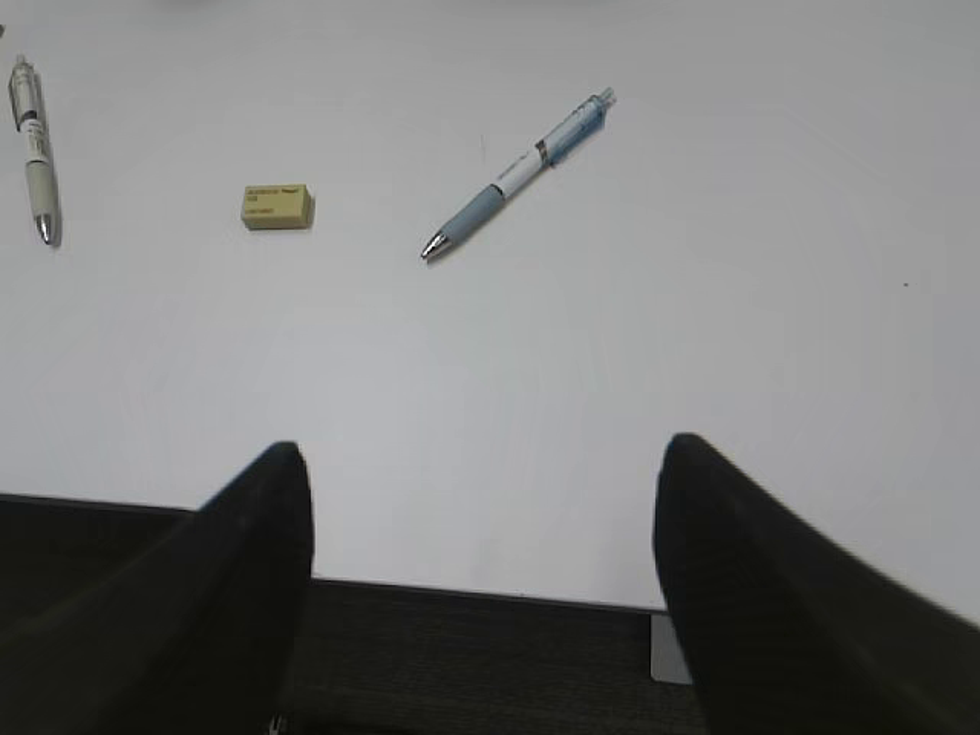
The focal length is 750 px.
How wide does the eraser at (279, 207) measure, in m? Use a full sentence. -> The estimated width of the eraser at (279, 207) is 0.023 m.
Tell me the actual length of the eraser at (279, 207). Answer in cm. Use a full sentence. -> A ruler laid along the eraser at (279, 207) would read about 3.5 cm.
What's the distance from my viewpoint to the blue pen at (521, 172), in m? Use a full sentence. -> The blue pen at (521, 172) is at a depth of 0.390 m.
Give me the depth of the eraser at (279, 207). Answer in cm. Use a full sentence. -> The distance from the camera to the eraser at (279, 207) is 38.6 cm.
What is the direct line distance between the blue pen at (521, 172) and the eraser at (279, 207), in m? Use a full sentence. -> Going straight from the blue pen at (521, 172) to the eraser at (279, 207) covers 0.126 m.
